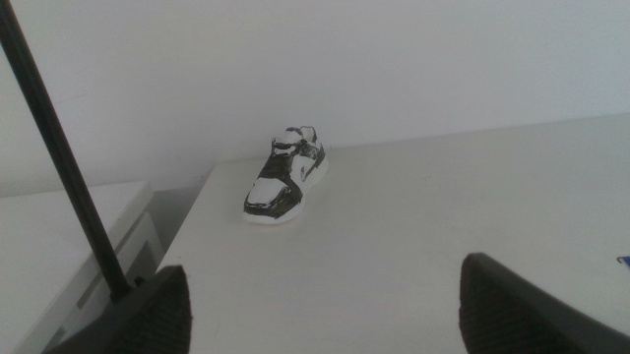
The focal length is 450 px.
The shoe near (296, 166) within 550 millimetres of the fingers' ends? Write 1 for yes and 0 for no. 1
